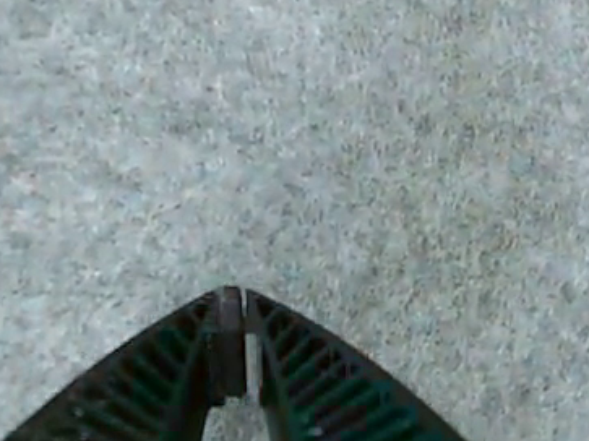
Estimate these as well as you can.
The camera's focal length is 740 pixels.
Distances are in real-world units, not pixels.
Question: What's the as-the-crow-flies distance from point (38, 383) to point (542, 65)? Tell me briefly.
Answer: Somewhere around 12.8 centimetres.

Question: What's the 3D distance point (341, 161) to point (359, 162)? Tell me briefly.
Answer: approx 0.4 centimetres

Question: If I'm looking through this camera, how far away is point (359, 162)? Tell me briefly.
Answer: Close to 15.6 centimetres.

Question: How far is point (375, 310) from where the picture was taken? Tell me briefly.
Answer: Maybe 15.6 centimetres.

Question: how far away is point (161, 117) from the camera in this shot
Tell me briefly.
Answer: It's about 14.5 centimetres away.

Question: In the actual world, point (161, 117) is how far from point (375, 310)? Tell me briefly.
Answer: Around 5.9 centimetres.

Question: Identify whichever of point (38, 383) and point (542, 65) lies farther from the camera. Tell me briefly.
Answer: Point (542, 65) is further away.

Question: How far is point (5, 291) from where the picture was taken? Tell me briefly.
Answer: Point (5, 291) sits about 13.6 centimetres away.

